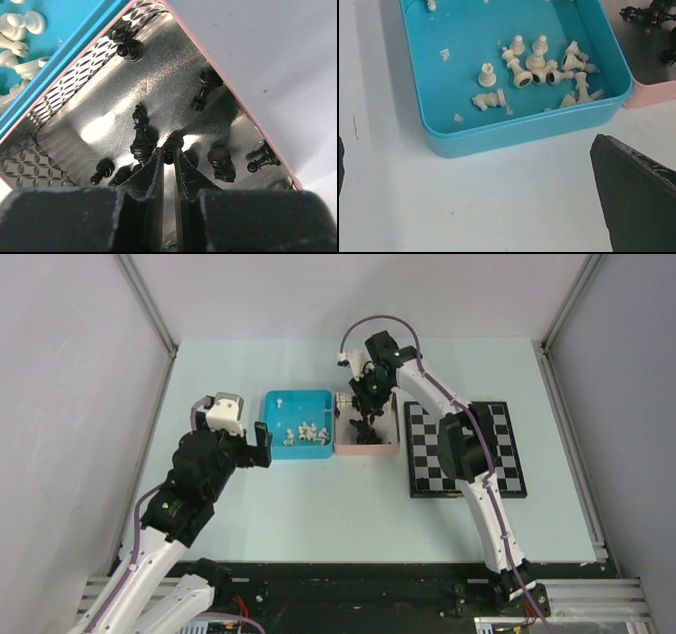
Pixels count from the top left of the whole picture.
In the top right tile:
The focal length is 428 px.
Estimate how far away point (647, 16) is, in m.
0.45
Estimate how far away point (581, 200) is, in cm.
37.4
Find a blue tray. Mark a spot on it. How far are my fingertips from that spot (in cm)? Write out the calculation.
Where the fingertips would meet: at (468, 144), depth ≈ 14.9 cm
Blue tray: at (512, 140), depth ≈ 38.3 cm
Forward = object depth - fingertip depth = 38.3 - 14.9 = 23.4 cm
Right of the fingertips ≈ 3.7 cm
Down from the fingertips ≈ 2.4 cm
Total distance = √(forward² + right² + down²) = √(23.4² + 3.7² + 2.4²) = 23.8 cm
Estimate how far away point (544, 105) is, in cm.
40.9
